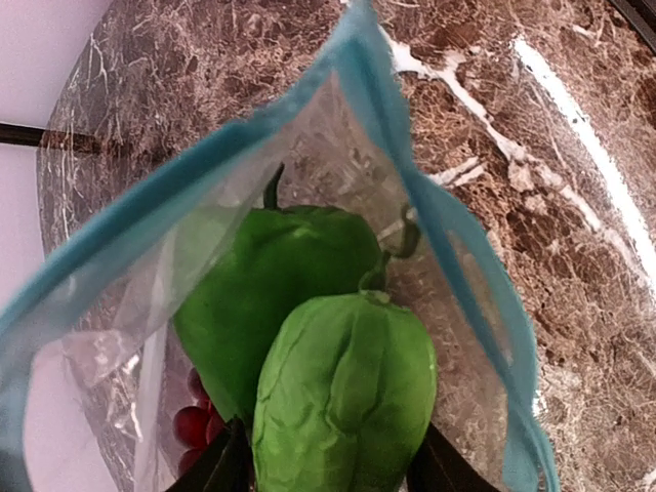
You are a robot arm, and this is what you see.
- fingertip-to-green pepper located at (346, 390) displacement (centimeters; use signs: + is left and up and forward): (-0.3, 3.3, -1.3)
